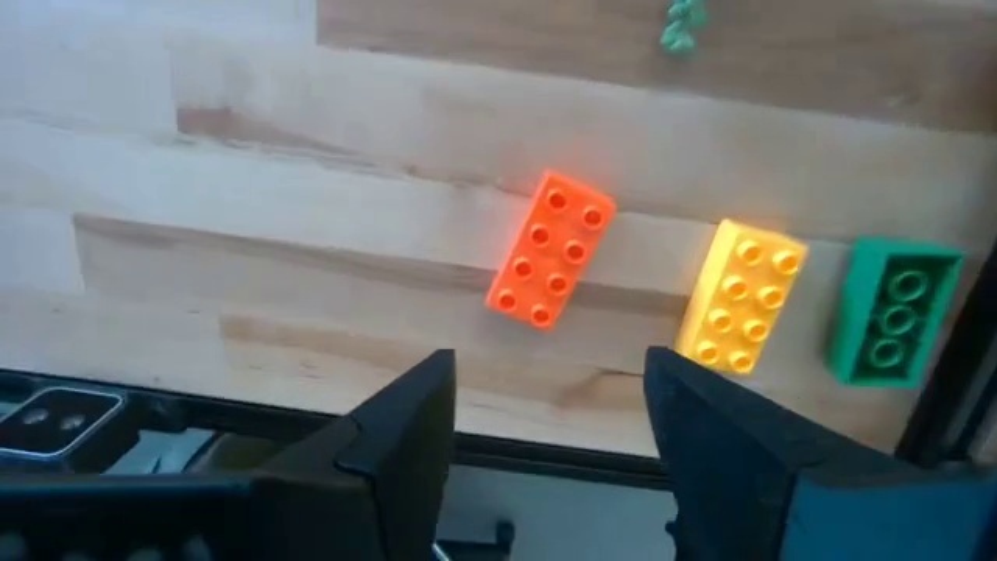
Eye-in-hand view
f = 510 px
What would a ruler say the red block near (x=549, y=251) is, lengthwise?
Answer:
2.6 inches
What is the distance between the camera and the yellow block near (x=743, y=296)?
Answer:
8.4 inches
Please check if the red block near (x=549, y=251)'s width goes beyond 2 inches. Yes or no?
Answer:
no
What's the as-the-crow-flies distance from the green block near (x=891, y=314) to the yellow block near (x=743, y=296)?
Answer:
2.7 inches
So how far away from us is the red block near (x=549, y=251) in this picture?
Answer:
8.5 inches
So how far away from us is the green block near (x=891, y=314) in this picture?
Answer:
8.6 inches
